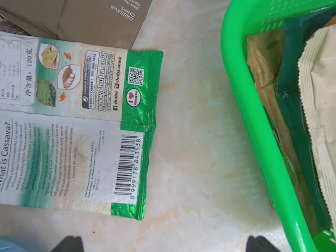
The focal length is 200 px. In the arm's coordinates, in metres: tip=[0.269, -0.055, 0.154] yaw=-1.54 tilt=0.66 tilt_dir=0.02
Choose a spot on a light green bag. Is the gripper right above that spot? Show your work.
Light green bag: pixel (17, 121)
Going straight down, the gripper lands at: (157, 196)
Error right in the image ≈ -0.161 m
Error up in the image ≈ 0.080 m
Image right, in the arm's axes = (cos(yaw), sin(yaw)) = (cos(-1.54), sin(-1.54)) = (0.031, -1.000)
Image up, in the arm's axes = (-sin(yaw), cos(yaw)) = (1.000, 0.031)
Move = error right × image right + error up × image up = -0.161 × (0.031, -1.000) + 0.080 × (1.000, 0.031) = (0.075, 0.163) m
New position = tip + move = (0.269, -0.055) + (0.075, 0.163) = (0.344, 0.108) m
Length of the move = √(0.075² + 0.163²) = 0.179 m
Lined up (within 0.02 m)? 0.179 ≥ 0.02, so no
